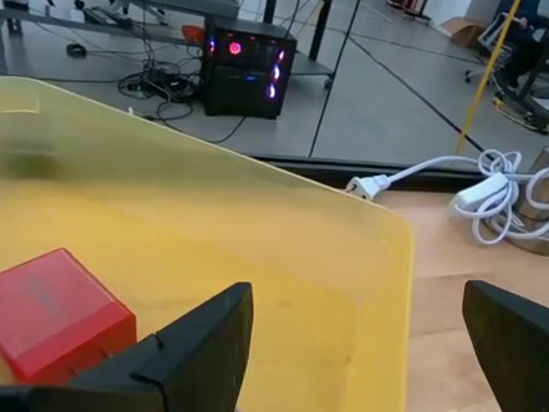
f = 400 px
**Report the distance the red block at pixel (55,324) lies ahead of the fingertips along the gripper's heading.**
40 millimetres

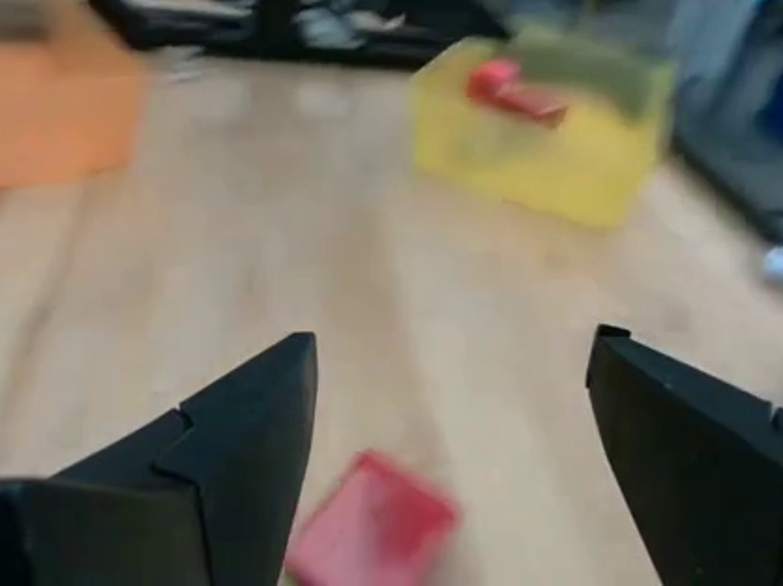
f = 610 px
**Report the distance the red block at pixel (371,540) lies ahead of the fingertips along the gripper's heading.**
67 millimetres

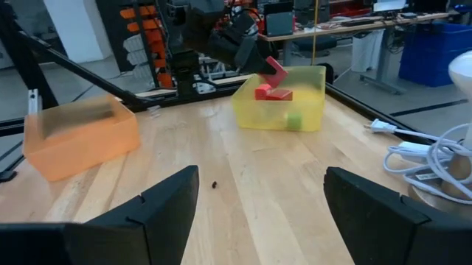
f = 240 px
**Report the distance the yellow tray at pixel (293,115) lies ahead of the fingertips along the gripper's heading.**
351 millimetres

